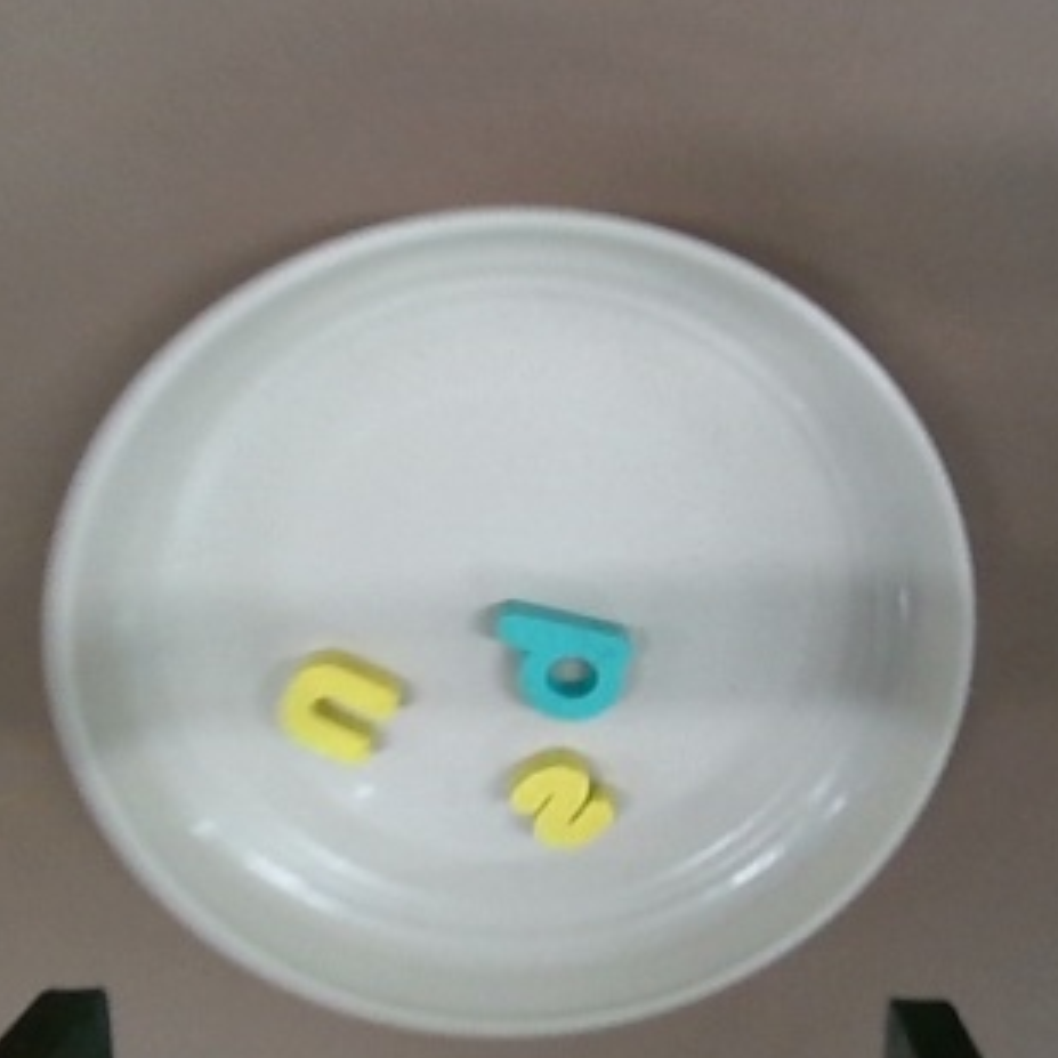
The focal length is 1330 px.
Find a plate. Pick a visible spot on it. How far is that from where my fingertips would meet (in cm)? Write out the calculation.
Where the fingertips would meet: pixel (510, 1028), depth ~ 16.4 cm
Plate: pixel (457, 419), depth ~ 28.5 cm
Ahead = object depth - fingertip depth = 28.5 - 16.4 = 12.1 cm
Right of the fingertips ~ -1.9 cm
Down from the fingertips ~ -8.7 cm
Straight-line distance = sqrt(ahead**2 + right**2 + down**2) = sqrt(12.1**2 + (-1.9)**2 + (-8.7)**2) = 15.0 cm
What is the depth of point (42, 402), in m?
0.282
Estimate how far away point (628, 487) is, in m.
0.294
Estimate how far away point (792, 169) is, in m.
0.274
